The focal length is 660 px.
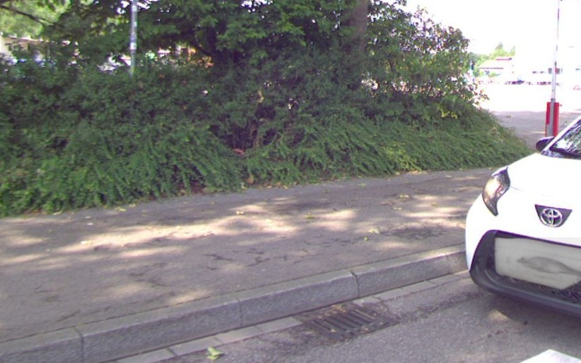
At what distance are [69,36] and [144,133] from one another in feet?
4.95

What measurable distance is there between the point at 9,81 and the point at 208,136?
92.9 inches

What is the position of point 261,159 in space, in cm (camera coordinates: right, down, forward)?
(-36, -28, 858)

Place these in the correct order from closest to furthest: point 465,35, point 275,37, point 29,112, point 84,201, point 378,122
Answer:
point 84,201
point 29,112
point 275,37
point 378,122
point 465,35

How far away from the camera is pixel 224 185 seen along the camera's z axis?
8.00 meters

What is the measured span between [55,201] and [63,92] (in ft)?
3.55

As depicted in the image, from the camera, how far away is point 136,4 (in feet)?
25.8

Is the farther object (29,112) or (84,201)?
(29,112)

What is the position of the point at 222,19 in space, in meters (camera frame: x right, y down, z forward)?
(-0.85, -1.95, 8.23)

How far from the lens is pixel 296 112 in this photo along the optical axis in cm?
883

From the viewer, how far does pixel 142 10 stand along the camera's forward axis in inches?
334

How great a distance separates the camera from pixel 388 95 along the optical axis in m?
11.3

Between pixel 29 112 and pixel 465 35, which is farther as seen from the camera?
pixel 465 35

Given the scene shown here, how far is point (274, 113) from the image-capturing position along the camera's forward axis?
360 inches

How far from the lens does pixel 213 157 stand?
8270 mm

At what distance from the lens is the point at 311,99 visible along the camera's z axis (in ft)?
29.8

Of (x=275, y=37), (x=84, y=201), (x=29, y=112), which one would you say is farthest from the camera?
(x=275, y=37)

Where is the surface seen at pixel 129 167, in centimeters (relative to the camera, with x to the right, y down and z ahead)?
(-171, -16, 729)

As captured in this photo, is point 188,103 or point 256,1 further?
point 188,103

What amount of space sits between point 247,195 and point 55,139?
2.14 metres

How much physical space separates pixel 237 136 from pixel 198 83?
106 cm

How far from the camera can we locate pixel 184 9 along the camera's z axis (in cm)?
815

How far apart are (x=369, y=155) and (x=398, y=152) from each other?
57 centimetres
